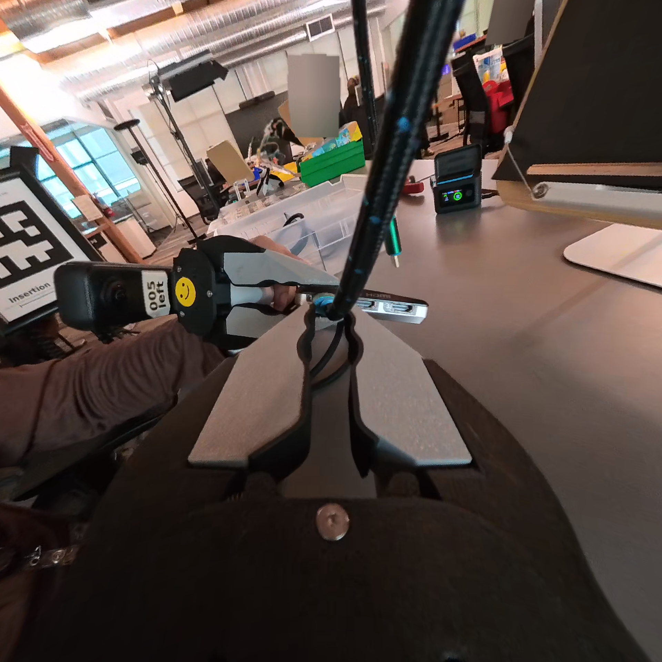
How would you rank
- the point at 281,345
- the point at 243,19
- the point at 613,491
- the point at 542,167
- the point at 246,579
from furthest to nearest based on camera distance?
the point at 243,19, the point at 542,167, the point at 613,491, the point at 281,345, the point at 246,579

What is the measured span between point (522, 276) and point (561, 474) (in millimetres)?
219

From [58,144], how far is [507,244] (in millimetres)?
7564

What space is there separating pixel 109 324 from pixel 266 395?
17.4cm

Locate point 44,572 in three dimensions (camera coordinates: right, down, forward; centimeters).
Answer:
(-25.0, 21.0, 24.2)

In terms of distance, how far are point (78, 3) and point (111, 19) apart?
32.7cm

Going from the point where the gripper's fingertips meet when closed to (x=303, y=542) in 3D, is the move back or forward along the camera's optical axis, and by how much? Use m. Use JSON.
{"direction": "back", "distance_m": 0.106}

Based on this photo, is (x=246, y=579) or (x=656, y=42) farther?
(x=656, y=42)

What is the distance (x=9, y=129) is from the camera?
3.96 meters

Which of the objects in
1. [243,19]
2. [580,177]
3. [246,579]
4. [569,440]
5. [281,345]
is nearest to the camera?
[246,579]

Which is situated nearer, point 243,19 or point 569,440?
point 569,440

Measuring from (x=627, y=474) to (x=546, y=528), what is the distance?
15.7 centimetres

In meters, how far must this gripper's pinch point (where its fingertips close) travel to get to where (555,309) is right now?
0.23

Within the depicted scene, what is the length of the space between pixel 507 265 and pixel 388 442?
341 millimetres

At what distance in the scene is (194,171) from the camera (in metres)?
1.64

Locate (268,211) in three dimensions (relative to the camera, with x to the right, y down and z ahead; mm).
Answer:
(-125, -238, 556)

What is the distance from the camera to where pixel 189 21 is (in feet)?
13.74

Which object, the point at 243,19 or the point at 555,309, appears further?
the point at 243,19

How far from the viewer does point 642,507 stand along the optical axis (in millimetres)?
137

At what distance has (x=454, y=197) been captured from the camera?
0.48m

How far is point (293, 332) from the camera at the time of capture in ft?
0.36

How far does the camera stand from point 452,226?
458 mm

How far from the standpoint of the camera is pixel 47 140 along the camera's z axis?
371.5 centimetres

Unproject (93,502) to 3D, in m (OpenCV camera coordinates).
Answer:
(-0.385, 0.277, 0.449)

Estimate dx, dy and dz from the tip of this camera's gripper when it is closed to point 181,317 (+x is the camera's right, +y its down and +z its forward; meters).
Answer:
(-0.135, 0.001, 0.099)

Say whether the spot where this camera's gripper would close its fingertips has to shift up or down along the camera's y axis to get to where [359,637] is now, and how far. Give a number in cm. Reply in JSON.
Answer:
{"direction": "down", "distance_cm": 5.6}

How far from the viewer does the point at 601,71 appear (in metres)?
0.21
